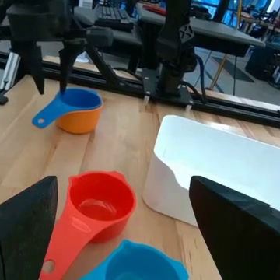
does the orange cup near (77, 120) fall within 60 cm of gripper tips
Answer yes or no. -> Yes.
